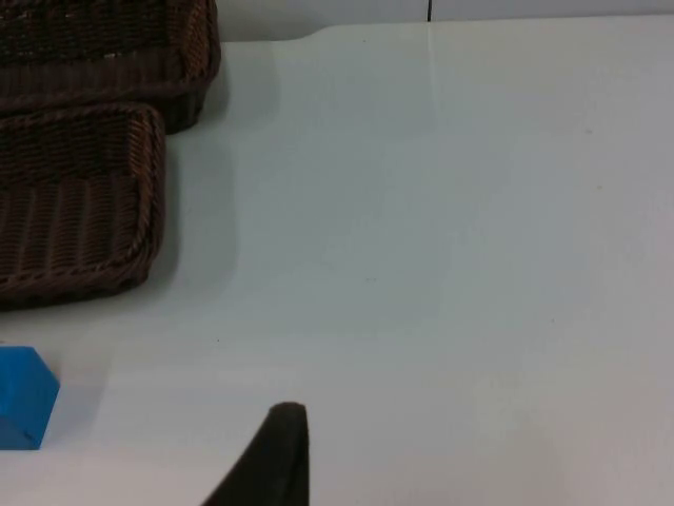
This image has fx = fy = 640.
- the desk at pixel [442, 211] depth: 53.6 cm.
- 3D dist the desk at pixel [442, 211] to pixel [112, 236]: 27.0 cm.
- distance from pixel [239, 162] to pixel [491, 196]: 22.7 cm.
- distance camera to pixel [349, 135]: 60.6 cm.
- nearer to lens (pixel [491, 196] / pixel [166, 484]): Pixel [166, 484].
